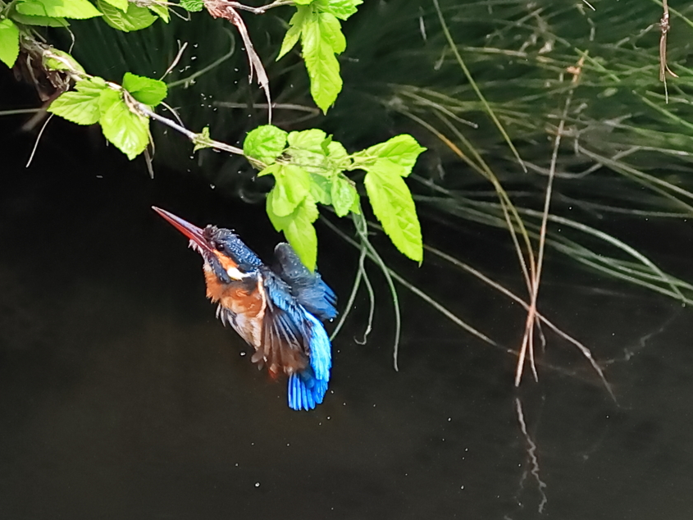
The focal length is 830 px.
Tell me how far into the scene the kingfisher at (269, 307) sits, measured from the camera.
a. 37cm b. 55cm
b.
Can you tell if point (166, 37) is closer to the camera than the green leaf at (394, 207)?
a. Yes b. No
b.
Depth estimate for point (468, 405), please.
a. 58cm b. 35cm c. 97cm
a.
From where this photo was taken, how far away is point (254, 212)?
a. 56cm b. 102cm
a.
